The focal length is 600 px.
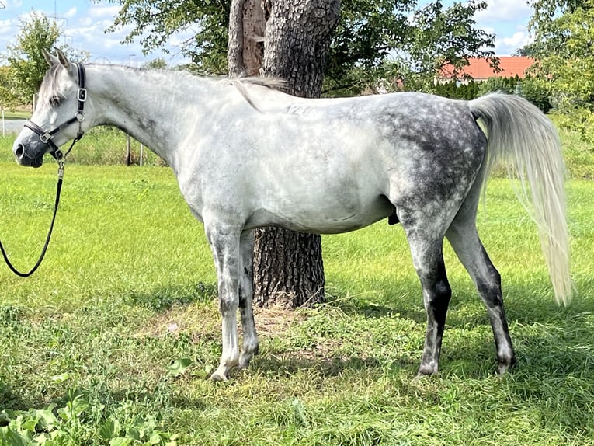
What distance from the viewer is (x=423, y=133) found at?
11.4ft

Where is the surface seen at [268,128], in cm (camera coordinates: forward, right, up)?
(377, -18, 59)

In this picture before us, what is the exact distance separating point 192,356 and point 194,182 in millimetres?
1314

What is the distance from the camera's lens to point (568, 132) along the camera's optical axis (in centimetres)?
1678

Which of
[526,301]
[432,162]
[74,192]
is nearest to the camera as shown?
[432,162]

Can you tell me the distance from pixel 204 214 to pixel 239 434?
4.53 feet

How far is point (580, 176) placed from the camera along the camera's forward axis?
1695 cm

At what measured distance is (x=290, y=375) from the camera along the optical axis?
4.01 m

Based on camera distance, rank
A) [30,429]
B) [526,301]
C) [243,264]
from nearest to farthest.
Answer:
[30,429], [243,264], [526,301]

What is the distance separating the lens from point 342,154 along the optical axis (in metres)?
3.57

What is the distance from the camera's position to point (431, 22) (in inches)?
632

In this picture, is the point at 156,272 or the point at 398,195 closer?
the point at 398,195

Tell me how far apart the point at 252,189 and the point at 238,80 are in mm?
782

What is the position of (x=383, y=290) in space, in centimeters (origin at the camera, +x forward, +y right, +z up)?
(618, 89, -69)

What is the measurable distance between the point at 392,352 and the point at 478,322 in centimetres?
120

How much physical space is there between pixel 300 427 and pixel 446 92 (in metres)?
17.6

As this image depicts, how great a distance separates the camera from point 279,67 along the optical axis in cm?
514

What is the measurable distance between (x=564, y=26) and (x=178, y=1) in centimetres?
978

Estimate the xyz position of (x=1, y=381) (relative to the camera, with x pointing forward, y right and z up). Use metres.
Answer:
(3.59, -1.77, -0.95)

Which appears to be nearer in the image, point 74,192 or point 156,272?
point 156,272

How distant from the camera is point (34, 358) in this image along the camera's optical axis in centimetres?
422

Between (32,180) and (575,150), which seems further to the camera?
(575,150)

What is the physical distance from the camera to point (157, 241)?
8.49 m
